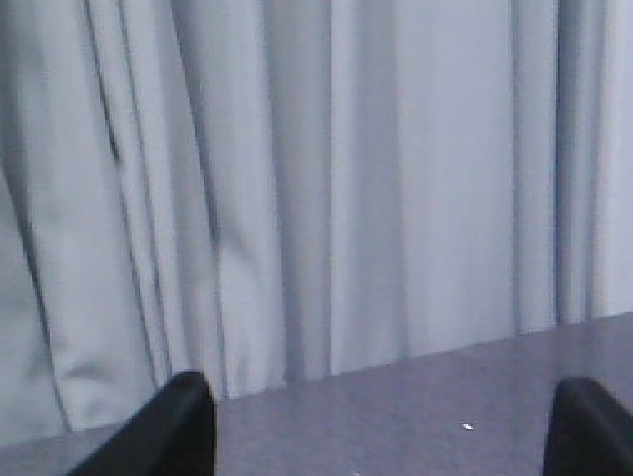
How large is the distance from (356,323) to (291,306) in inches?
2.82

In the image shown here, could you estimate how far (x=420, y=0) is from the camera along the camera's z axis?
0.831 metres

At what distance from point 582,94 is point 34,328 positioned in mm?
635

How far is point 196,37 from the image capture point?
2.454 ft

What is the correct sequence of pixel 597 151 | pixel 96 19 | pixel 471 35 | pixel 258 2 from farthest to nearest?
pixel 597 151 → pixel 471 35 → pixel 258 2 → pixel 96 19

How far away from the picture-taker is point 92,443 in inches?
28.19

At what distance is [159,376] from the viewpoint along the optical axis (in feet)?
2.522

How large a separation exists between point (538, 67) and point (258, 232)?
0.374 m

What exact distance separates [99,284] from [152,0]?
242 millimetres

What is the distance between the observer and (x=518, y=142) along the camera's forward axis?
90.7 cm

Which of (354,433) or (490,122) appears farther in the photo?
(490,122)

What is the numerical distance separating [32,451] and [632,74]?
0.759 metres

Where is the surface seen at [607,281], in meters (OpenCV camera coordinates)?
(0.362, 0.055, 1.005)

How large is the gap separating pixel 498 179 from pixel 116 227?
16.23 inches

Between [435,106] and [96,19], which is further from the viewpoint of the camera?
[435,106]

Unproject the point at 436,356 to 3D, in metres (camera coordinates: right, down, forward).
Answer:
(0.130, 0.128, 0.890)

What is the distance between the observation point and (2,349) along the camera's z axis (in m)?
0.704

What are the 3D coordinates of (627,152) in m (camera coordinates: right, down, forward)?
(0.381, -0.104, 0.981)

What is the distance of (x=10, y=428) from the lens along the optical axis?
71.9 cm

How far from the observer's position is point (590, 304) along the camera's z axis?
1016 mm

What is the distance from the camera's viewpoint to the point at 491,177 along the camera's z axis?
0.890 m

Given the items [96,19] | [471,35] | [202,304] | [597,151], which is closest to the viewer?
[96,19]
